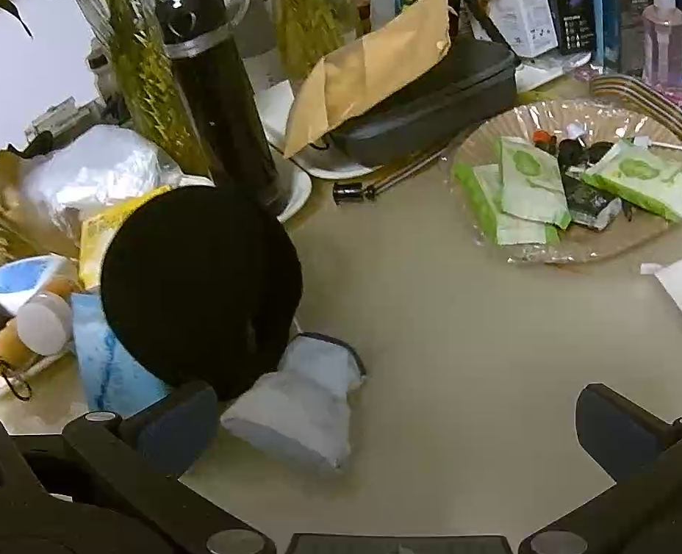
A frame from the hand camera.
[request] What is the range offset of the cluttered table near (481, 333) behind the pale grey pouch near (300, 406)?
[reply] Roughly 0.060 meters
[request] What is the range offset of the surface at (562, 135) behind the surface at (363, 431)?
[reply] Roughly 0.158 meters
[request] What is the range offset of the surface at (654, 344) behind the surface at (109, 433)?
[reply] Roughly 0.244 meters
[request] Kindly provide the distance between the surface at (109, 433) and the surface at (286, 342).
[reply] Roughly 0.298 meters
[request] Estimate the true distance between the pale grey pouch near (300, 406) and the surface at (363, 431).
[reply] Roughly 0.054 meters
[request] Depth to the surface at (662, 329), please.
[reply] Roughly 0.341 meters
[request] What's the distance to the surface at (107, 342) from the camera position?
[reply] Roughly 0.351 meters
